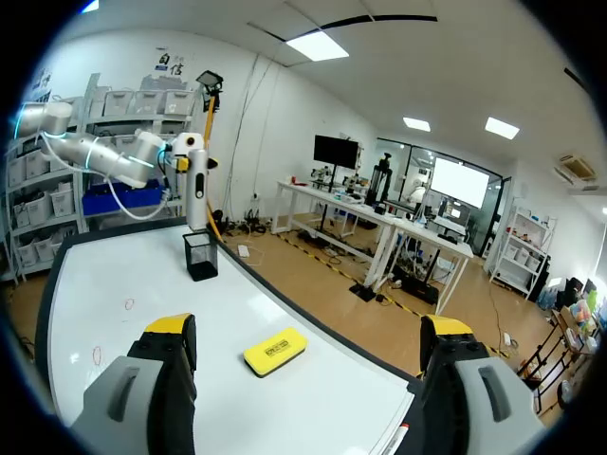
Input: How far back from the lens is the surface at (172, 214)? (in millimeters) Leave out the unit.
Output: 1886
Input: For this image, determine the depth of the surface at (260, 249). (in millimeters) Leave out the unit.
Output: 2309
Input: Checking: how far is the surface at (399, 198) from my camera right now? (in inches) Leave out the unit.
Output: 207.0
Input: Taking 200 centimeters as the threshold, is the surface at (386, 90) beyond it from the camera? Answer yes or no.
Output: Yes
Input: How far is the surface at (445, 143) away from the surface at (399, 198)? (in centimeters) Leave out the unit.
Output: 216.1
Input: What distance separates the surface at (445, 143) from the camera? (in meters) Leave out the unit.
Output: 4.135
